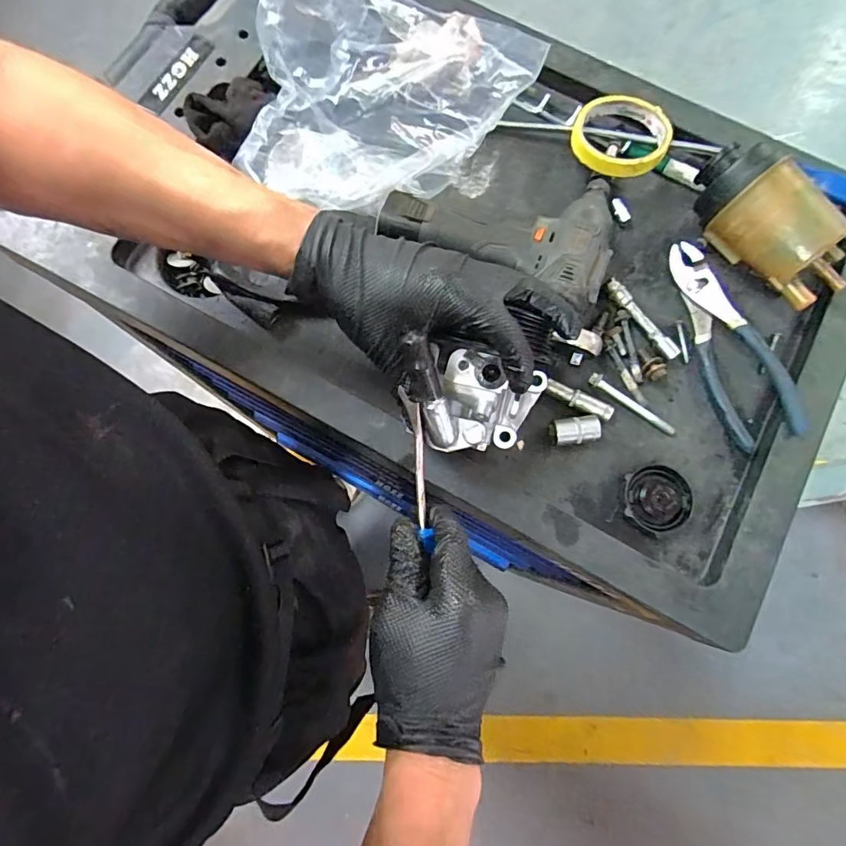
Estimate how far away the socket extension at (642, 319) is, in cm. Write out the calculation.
Edge pixels: (607, 282), (677, 357)
Real span across the view ≈ 9.5 cm
Span in the image = √((677 − 607)² + (357 − 282)²) = 103 px
Focal length ≈ 500 px
Depth = focal length × real span ÷ span in the image = 500 × 9.5 ÷ 103 = 46.1 cm
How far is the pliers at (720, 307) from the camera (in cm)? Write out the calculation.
Edge pixels: (671, 245), (804, 430)
Real span across the view ≈ 20.8 cm
Span in the image = √((804 − 671)² + (430 − 245)²) = 228 px
Depth = focal length × real span ÷ span in the image = 500 × 20.8 ÷ 228 = 45.6 cm
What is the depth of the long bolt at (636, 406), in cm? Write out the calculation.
Edge pixels: (590, 376), (675, 432)
Real span across the view ≈ 9.1 cm
Span in the image = √((675 − 590)² + (432 − 376)²) = 102 px
Depth = focal length × real span ÷ span in the image = 500 × 9.1 ÷ 102 = 44.6 cm
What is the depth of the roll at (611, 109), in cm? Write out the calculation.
Edge pixels: (569, 136), (673, 136)
Real span across the view ≈ 10.1 cm
Span in the image = 673 − 569 = 104 px
Depth = focal length × real span ÷ span in the image = 500 × 10.1 ÷ 104 = 48.6 cm
